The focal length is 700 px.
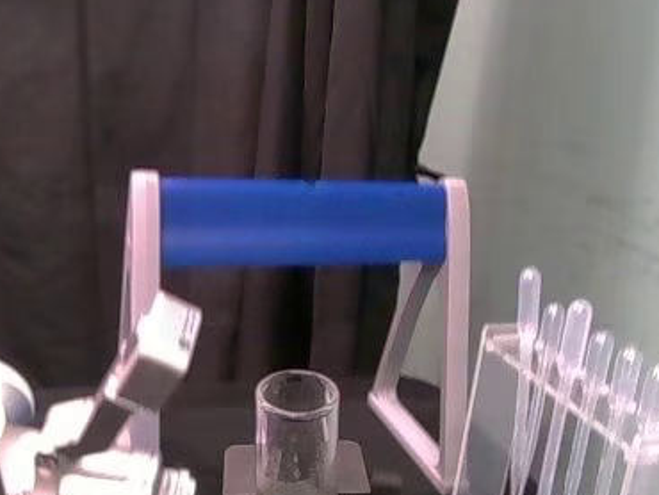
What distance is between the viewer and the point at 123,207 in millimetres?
1260

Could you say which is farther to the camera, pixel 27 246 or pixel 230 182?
pixel 27 246

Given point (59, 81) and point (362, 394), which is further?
point (59, 81)

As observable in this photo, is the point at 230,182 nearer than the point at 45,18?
Yes

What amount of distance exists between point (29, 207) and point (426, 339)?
0.757 m

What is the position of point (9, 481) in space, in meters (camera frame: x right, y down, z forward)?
(-0.187, 0.137, 0.395)

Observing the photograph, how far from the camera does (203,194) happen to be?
0.566 metres

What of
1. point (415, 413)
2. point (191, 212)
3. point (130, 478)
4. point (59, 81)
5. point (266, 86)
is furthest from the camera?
point (59, 81)

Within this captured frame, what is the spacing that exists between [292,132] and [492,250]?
42.8 cm

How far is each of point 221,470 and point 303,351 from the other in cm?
51.3

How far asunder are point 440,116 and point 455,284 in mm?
851

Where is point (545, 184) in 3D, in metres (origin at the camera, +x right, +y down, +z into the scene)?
(0.332, -0.099, 1.126)

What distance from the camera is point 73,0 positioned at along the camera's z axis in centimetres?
117.1

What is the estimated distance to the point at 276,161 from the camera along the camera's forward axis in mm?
1082

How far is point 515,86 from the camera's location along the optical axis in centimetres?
120.0

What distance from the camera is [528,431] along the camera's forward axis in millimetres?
555

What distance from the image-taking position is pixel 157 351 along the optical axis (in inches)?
12.76

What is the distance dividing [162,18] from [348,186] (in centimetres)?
71.4

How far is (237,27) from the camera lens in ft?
3.708

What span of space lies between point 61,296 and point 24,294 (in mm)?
76

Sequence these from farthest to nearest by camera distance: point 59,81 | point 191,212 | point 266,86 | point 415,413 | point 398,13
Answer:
point 59,81 > point 266,86 > point 398,13 > point 415,413 > point 191,212

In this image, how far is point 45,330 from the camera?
4.359 ft

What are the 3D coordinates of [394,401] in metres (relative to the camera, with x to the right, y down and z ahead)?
(0.070, 0.171, 0.798)
